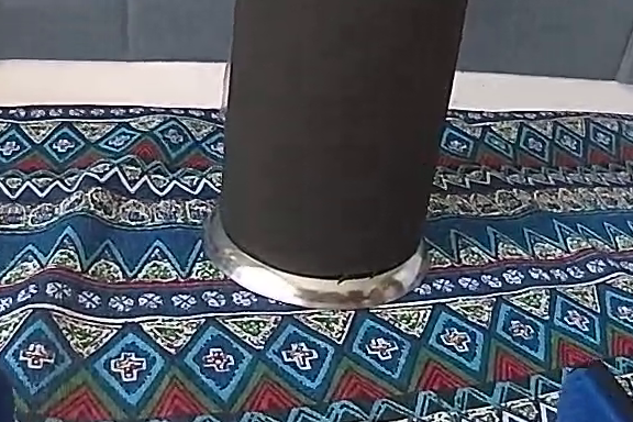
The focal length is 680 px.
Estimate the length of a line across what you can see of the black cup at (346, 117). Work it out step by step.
Actual size ≈ 10.0 cm
Endpoints: (226, 97), (441, 133)
Size in the image = √((441 − 226)² + (133 − 97)²) = 218 px
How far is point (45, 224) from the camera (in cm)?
34.9
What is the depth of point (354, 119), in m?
0.285
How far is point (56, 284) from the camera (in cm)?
29.2
